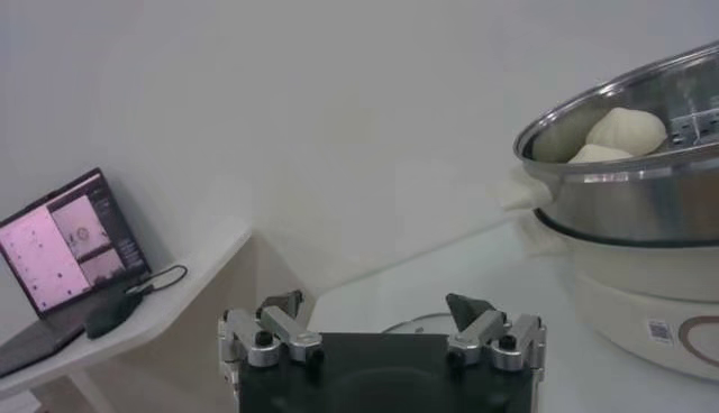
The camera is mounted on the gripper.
camera range to pixel (234,214):
81.3 cm
camera range to pixel (72,342):
60.8 cm
camera range to pixel (255,301):
87.0 cm
camera range to pixel (187,212):
83.0 cm
